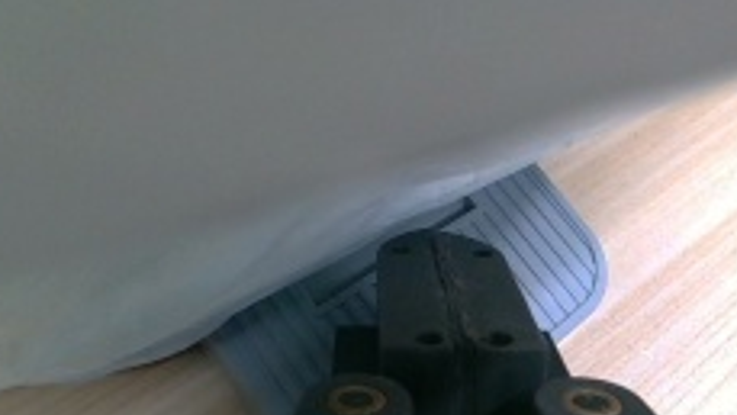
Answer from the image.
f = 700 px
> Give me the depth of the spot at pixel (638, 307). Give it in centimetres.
It's roughly 13.6 centimetres from the lens.
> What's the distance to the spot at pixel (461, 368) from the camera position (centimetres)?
That's 7.8 centimetres.
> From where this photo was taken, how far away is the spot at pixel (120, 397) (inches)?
Around 4.4 inches.
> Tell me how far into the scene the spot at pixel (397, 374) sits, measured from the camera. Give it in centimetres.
Its depth is about 7.9 centimetres.
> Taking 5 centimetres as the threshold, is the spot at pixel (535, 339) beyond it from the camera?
Yes.
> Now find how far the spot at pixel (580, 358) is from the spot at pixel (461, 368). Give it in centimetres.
5.7 centimetres or so.
